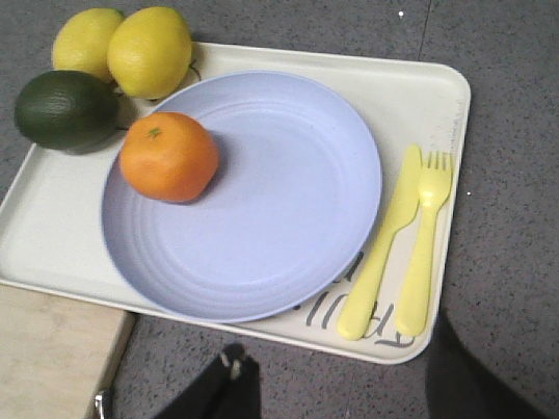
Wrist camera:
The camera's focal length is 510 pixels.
Looking down the gripper's axis, the fingertips are behind the wooden cutting board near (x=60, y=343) by 9 in.
The left/right displacement of the orange relative to the tool tip is 5 in to the left.
To line the gripper up with the wooden cutting board, it needs to move 8 in to the left.
Measured at the fingertips, my distance to the plate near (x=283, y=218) is 12 in.
